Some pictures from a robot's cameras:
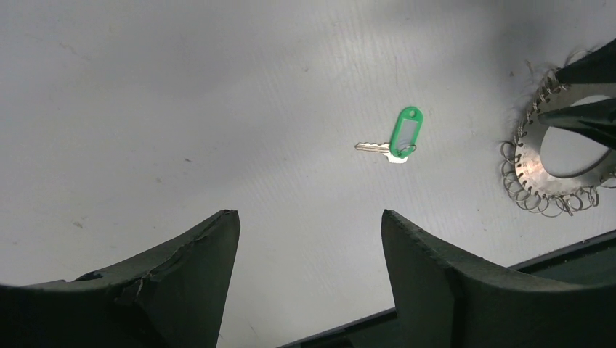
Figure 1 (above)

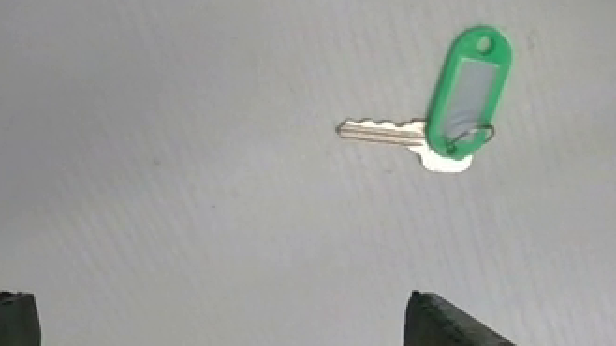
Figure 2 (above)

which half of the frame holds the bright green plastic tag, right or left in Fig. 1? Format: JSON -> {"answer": "right"}
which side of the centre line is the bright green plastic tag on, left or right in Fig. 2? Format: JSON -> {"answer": "right"}
